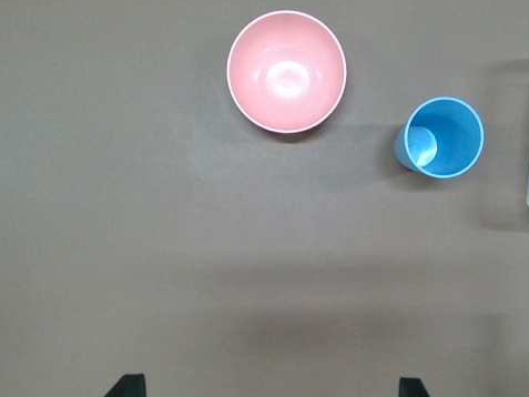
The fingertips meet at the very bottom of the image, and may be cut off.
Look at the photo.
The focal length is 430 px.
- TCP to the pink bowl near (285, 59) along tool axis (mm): 384
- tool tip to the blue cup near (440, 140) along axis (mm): 380
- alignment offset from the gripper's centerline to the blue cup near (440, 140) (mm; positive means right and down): (183, -127)
